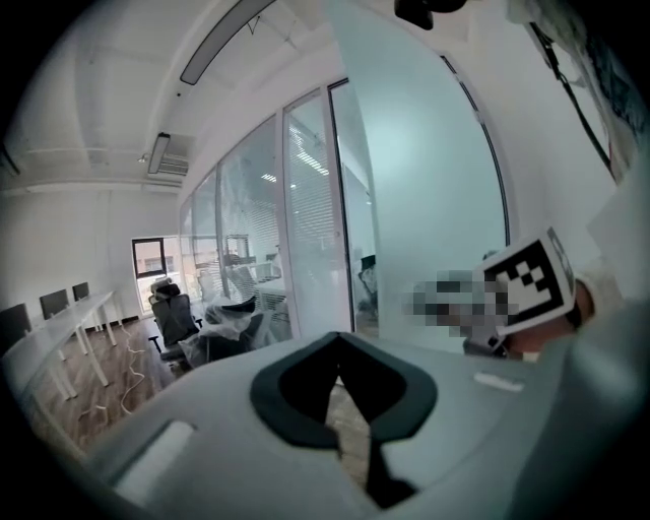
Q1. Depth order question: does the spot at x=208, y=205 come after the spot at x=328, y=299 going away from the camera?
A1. yes

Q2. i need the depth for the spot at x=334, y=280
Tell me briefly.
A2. The range from the camera to the spot at x=334, y=280 is 34.9 in.

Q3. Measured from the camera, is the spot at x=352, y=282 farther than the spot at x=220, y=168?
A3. no

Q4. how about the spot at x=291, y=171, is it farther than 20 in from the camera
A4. yes

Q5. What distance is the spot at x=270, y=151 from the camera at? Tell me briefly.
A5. The distance from the camera to the spot at x=270, y=151 is 39.9 in.

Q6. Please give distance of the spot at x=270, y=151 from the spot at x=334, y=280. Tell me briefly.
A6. Measured in 3D, the distance from the spot at x=270, y=151 to the spot at x=334, y=280 is 42.2 in.

